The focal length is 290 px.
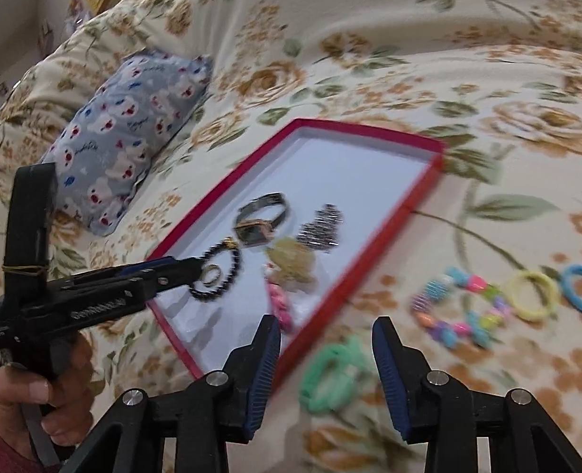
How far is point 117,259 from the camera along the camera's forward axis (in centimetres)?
46.4

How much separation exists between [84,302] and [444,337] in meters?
0.208

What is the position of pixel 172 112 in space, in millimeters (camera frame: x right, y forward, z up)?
(-322, 683, 329)

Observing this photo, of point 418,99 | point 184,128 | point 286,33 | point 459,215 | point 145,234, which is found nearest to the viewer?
point 459,215

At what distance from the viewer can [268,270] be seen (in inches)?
9.18

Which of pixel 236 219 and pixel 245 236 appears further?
pixel 236 219

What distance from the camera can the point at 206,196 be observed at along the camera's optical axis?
33.7 centimetres

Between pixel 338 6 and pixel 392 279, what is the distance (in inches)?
21.41

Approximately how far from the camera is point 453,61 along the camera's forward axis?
14.52 inches

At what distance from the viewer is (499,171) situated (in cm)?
21.8

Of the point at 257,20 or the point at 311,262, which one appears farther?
the point at 257,20

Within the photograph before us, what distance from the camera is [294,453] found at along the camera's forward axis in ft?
0.447

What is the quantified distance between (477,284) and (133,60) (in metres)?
0.940

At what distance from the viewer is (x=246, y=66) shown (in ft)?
1.997

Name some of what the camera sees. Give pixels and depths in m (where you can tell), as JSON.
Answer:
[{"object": "quilt", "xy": [459, 65], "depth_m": 0.357}, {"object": "green tie", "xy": [334, 373]}]

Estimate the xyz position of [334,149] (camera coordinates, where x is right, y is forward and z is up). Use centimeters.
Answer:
(5.1, 34.0, 10.5)

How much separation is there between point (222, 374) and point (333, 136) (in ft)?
1.066

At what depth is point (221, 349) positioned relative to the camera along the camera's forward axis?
0.223 m
